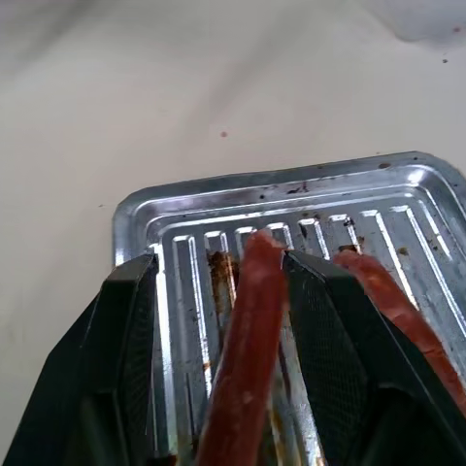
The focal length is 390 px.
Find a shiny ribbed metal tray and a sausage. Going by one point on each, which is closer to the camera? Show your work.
Shiny ribbed metal tray: at (406, 209), depth ≈ 15.5 cm
Sausage: at (231, 434), depth ≈ 10.5 cm
Compare the depths: 10.5 < 15.5
Answer: sausage
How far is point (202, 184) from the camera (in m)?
0.157
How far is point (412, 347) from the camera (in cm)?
6.2
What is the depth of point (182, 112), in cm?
19.8
